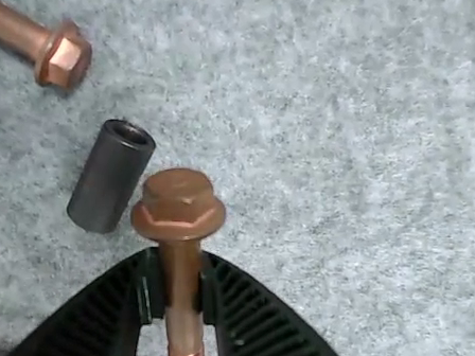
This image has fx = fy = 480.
1. Quick check: how far is the loose black sleeve near x=110, y=189 from the copper bolt near x=177, y=202?
1: 11.6 cm 2: 2.4 cm 3: 25.6 cm 4: 5.3 cm
4
2. longest dimension the loose black sleeve
1: 1.9 cm 2: 3.8 cm
2
3. Give me the depth of the copper bolt.
1: 10.9 cm 2: 15.4 cm
1
4. Teleop here, how wide is the loose black sleeve so I can set the jaws?
1.8 cm.
